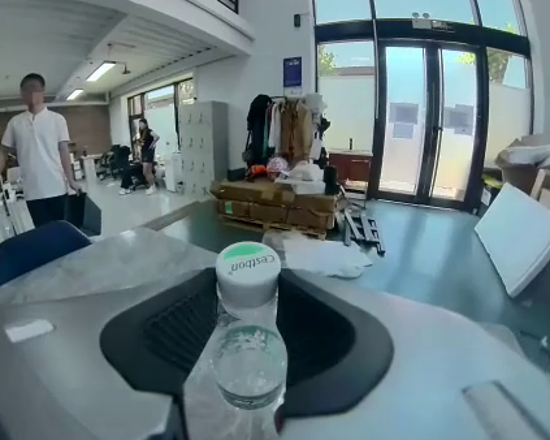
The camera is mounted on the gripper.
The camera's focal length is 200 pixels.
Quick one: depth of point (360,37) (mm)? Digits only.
1899
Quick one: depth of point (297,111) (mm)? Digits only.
2235
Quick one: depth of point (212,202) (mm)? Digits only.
2903
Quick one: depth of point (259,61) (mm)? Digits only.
2372
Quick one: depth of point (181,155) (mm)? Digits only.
3249
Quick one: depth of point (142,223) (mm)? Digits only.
2384
